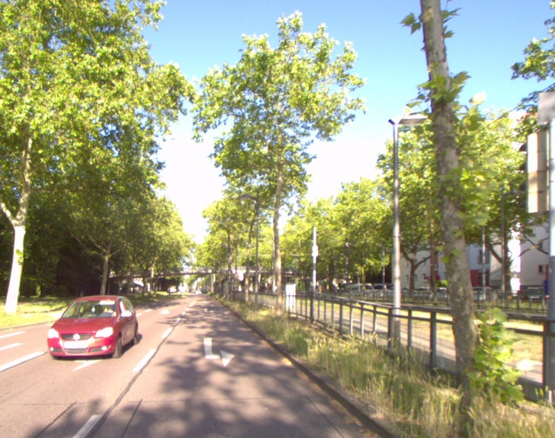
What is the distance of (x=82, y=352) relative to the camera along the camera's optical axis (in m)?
8.41

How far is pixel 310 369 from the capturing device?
7.70 metres

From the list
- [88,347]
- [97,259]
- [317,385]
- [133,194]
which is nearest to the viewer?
[317,385]

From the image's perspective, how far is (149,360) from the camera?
9509 millimetres

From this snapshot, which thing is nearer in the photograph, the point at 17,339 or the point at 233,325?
the point at 17,339

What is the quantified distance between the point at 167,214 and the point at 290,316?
23604 mm

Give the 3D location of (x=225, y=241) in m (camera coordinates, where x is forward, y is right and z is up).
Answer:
(54.39, -7.10, -2.78)

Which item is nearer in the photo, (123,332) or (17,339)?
(123,332)

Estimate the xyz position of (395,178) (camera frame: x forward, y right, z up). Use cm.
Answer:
(870, 196, 67)

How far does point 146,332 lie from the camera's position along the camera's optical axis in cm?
1570

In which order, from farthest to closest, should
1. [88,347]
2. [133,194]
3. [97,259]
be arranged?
[97,259]
[133,194]
[88,347]

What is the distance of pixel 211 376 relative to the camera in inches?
305

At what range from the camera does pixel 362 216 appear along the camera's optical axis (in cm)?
4441

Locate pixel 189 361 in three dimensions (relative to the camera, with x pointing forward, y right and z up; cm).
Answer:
(950, -211, -326)

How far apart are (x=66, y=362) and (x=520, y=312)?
784 inches

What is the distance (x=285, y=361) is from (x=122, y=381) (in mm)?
3400

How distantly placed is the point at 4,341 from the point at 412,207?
27446mm

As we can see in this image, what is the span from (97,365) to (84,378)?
1.37 metres

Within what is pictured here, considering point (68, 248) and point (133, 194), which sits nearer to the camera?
point (133, 194)

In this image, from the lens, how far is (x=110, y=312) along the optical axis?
34.5 feet

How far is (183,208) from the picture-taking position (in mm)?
77690

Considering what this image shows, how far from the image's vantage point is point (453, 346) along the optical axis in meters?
4.53

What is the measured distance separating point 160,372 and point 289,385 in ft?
9.07
